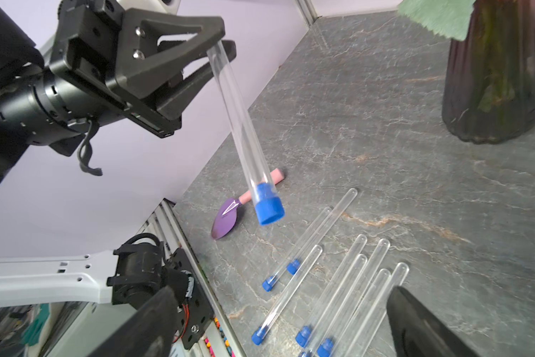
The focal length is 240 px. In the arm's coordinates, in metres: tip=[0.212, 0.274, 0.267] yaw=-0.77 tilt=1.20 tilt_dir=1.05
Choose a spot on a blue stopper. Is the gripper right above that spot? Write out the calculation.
Blue stopper: at (275, 208)
Where the gripper would land: (404, 348)
Gap right in the picture ≈ -0.001 m
Gap up in the picture ≈ 0.038 m
Picture right, in the arm's axes = (cos(yaw), sin(yaw)) = (cos(-0.77), sin(-0.77)) = (0.718, -0.696)
Picture up, in the arm's axes = (-sin(yaw), cos(yaw)) = (0.696, 0.718)
Move = gap right × picture right + gap up × picture up = -0.001 × (0.718, -0.696) + 0.038 × (0.696, 0.718) = (0.026, 0.028) m
Goal = tip + move = (0.212, 0.274) + (0.026, 0.028) = (0.238, 0.302) m
Distance to move = √(0.026² + 0.028²) = 0.038 m
Lined up (within 0.02 m)? 0.038 ≥ 0.02, so no
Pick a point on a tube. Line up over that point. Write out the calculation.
Tube: at (336, 283)
Where the gripper would land: (404, 348)
Gap right in the picture ≈ -0.068 m
Gap up in the picture ≈ 0.070 m
Picture right, in the arm's axes = (cos(yaw), sin(yaw)) = (cos(-0.77), sin(-0.77)) = (0.718, -0.696)
Picture up, in the arm's axes = (-sin(yaw), cos(yaw)) = (0.696, 0.718)
Move = gap right × picture right + gap up × picture up = -0.068 × (0.718, -0.696) + 0.070 × (0.696, 0.718) = (0.000, 0.098) m
Goal = tip + move = (0.212, 0.274) + (0.000, 0.098) = (0.212, 0.372) m
Distance to move = √(0.000² + 0.098²) = 0.098 m
Lined up to begin with (within 0.02 m)? 0.098 ≥ 0.02, so no
